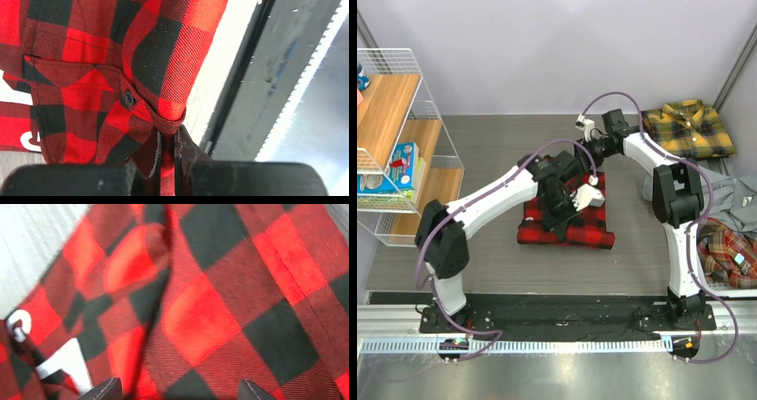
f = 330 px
Query: Am I to the right of the red-and-black shirt at 233,290, meaning I should slide left? (yes/no)
Result: No.
Query: how far in front of the tool tip is the red-and-black shirt at 233,290, along the approach
Use inches.
Result: 2.4
